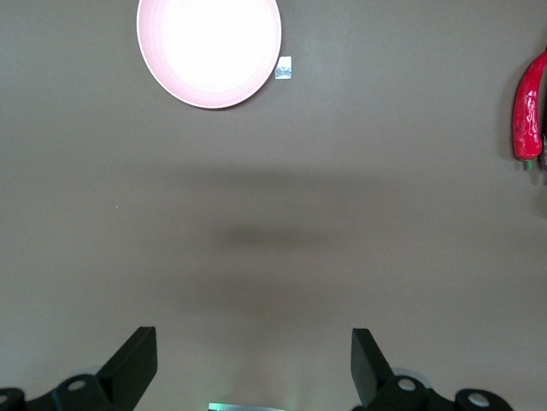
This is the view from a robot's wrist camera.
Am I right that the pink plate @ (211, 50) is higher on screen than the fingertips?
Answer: yes
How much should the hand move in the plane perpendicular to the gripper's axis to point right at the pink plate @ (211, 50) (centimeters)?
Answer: left by 8.2, up by 26.0
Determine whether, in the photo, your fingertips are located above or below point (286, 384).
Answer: above
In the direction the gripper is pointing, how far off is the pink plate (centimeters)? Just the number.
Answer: 32.9
